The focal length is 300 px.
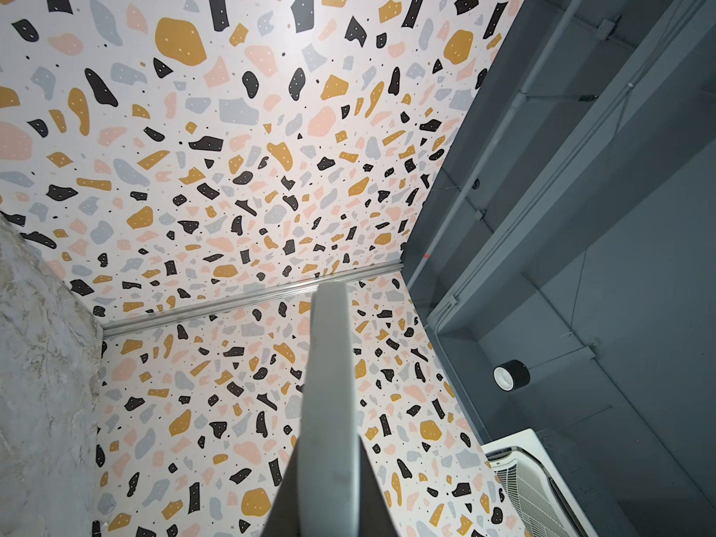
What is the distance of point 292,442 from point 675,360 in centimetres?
258.1

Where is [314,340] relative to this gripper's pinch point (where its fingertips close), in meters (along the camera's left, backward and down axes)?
(0.001, 0.011, -0.037)

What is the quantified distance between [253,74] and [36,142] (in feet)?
1.136

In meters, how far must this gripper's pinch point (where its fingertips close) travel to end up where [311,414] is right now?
0.034

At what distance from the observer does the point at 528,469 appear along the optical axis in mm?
2219

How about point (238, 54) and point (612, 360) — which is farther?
point (612, 360)

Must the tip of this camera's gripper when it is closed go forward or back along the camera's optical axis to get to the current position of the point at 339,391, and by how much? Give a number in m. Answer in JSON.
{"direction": "back", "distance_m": 0.020}

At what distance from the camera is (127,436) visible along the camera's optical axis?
2.107 feet

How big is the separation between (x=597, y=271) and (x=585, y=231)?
0.295 metres

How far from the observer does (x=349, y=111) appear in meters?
0.625

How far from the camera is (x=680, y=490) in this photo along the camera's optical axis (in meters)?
2.150

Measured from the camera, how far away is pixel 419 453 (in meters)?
0.838

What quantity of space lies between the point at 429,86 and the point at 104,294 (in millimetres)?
870

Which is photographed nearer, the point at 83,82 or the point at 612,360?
the point at 83,82

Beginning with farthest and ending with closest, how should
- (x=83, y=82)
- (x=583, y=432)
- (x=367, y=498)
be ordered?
(x=583, y=432)
(x=83, y=82)
(x=367, y=498)

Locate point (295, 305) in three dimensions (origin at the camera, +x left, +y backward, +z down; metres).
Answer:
(0.211, -0.962, 0.117)

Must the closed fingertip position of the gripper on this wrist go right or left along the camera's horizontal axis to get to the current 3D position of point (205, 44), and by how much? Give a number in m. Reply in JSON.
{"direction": "left", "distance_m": 0.216}

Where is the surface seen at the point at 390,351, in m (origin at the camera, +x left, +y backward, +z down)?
(-0.098, -0.976, 0.253)

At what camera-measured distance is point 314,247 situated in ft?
2.931

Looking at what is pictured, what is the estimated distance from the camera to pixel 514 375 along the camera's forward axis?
2.101 m

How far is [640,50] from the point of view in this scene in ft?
5.992

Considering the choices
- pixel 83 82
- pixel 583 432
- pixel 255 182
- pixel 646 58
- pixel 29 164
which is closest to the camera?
pixel 83 82

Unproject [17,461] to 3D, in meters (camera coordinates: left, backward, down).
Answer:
(0.478, -0.357, 0.252)

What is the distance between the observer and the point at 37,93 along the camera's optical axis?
381mm

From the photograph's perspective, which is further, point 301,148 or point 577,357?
point 577,357

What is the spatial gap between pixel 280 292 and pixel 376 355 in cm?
35.8

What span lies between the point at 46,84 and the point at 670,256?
295.4 cm
